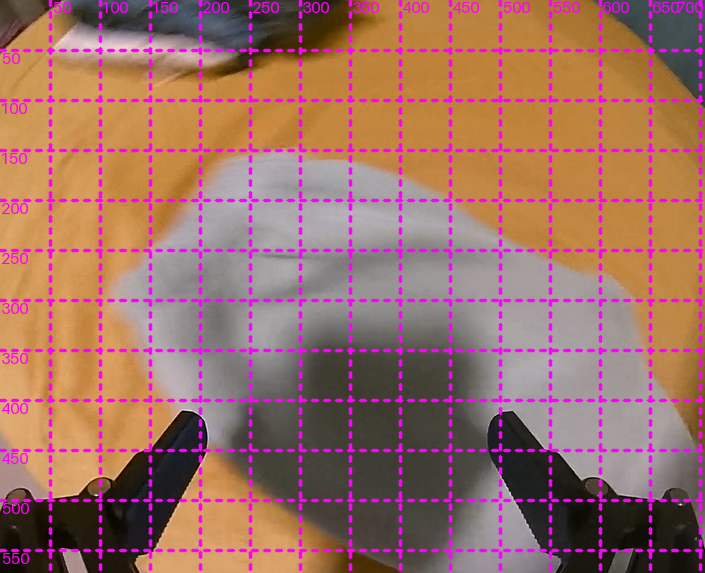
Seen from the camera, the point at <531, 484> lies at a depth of 7 cm.
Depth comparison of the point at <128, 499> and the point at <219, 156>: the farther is the point at <219, 156>.
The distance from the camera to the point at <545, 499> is 6 cm.
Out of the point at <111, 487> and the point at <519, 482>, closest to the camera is the point at <111, 487>.
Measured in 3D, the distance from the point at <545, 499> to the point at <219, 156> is 29 cm.
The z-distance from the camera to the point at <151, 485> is 6 cm.
